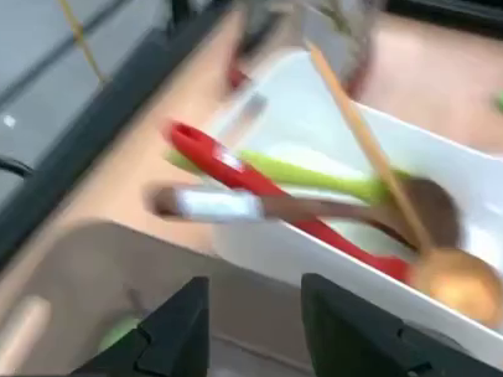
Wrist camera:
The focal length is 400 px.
Input: In the camera image, which way does the gripper travel when it goes straight from the gold spoon @ (452,275) over to the red spoon @ (209,156): left or right?
a) right
b) left
Output: b) left
Input: From the camera's perspective, should a hand pushing the gold spoon @ (452,275) sideways away from the gripper start on its left or right side?
a) right
b) left
Output: b) left
